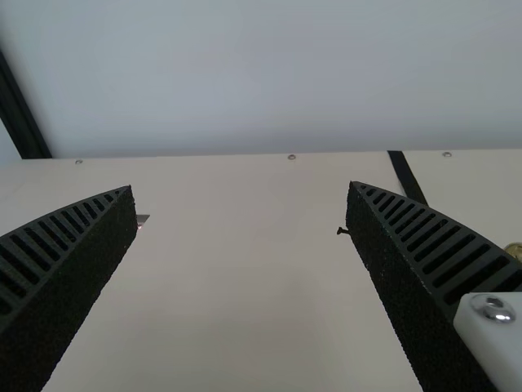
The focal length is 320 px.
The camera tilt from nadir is 58°.
